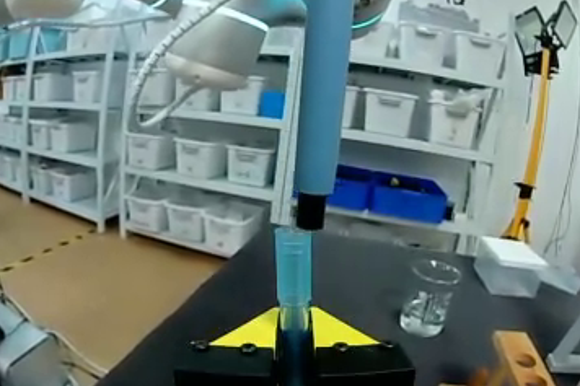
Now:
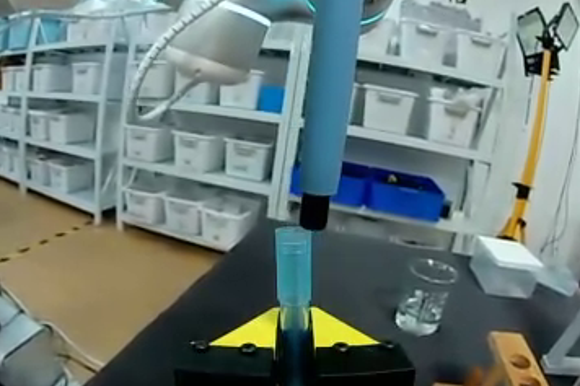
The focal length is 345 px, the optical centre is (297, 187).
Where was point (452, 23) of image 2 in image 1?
[450, 25]
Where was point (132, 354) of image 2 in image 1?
[136, 360]
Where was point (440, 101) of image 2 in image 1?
[441, 103]
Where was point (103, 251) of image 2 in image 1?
[107, 259]
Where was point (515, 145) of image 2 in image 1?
[517, 145]
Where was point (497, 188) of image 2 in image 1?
[500, 188]
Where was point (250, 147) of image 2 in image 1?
[251, 153]
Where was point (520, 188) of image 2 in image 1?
[523, 187]
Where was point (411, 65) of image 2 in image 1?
[411, 68]
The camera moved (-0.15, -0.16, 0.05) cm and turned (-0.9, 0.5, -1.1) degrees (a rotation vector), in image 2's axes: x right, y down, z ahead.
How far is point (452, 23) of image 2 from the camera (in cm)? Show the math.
Match in image 1: (450, 25)
Lens distortion: too large to triangulate
Estimated depth: about 202.4 cm
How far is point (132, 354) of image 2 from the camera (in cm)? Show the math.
Match in image 1: (136, 360)
Lens distortion: too large to triangulate
Estimated depth: about 27.9 cm
